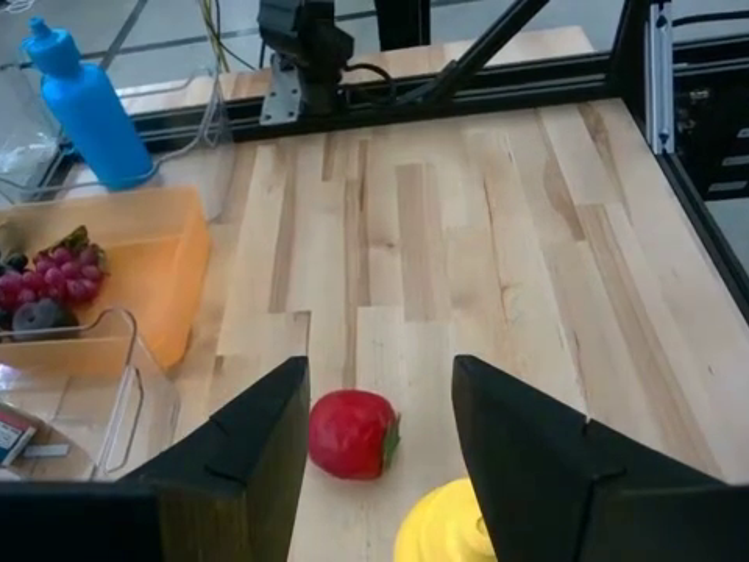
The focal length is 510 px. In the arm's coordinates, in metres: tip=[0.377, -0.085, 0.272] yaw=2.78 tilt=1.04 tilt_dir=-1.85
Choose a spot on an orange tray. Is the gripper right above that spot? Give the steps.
Orange tray: at (172, 281)
Spot straight below the gripper: (412, 535)
Error right in the image ~ -0.197 m
Error up in the image ~ 0.235 m
Image right, in the arm's axes = (cos(yaw), sin(yaw)) = (cos(2.78), sin(2.78)) = (-0.935, 0.354)
Image up, in the arm's axes = (-sin(yaw), cos(yaw)) = (-0.354, -0.935)
Move = error right * image right + error up * image up = -0.197 * (-0.935, 0.354) + 0.235 * (-0.354, -0.935) = (0.101, -0.289) m
Goal = tip + move = (0.377, -0.085) + (0.101, -0.289) = (0.478, -0.374) m
Distance to move = sqrt(0.101**2 + (-0.289)**2) = 0.306 m
Lined up (within 0.02 m)? 0.306 >= 0.02, so no
